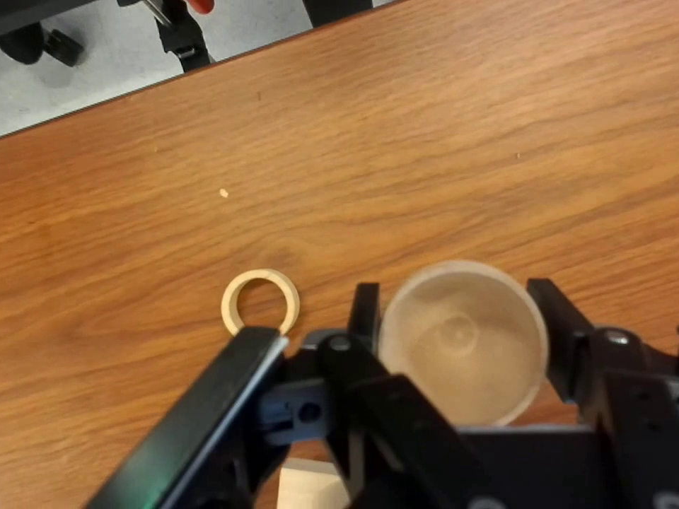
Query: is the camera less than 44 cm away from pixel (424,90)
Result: yep
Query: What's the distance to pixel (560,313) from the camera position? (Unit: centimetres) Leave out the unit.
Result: 14.0
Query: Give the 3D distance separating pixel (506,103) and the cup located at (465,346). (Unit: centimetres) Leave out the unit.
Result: 16.3
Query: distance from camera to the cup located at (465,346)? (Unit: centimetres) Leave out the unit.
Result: 16.7
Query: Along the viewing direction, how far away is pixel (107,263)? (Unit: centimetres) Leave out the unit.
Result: 30.5
